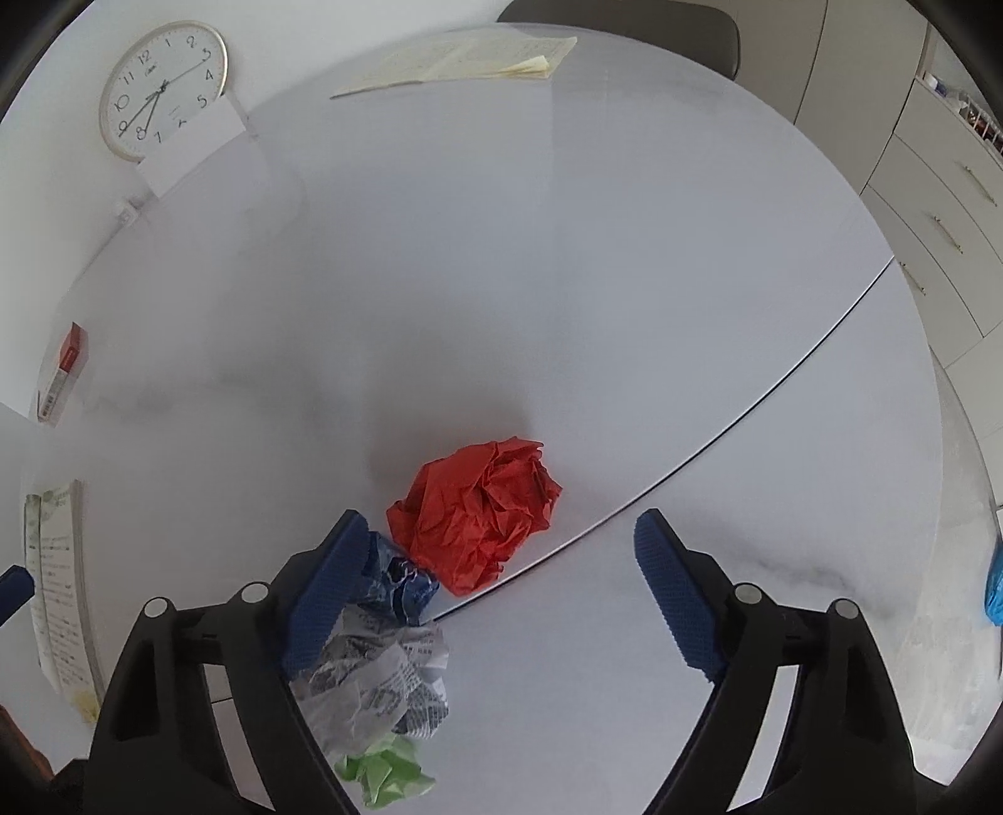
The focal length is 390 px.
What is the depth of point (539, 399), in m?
0.174
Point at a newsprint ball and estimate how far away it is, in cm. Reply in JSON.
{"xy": [377, 684], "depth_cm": 9.8}
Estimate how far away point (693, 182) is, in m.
0.218
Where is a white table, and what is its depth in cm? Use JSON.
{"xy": [565, 283], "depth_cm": 19.5}
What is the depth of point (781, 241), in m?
0.193
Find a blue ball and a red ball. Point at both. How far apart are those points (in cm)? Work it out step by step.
Blue ball: at (402, 580), depth ≈ 13.2 cm
Red ball: at (480, 515), depth ≈ 12.1 cm
Offset in the image plane ≈ 4.3 cm
Depth offset = 13.2 − 12.1 = 1.1 cm
Total distance = √(offset in the image plane² + depth offset²) = √(4.3² + 1.1²) = 4.4 cm
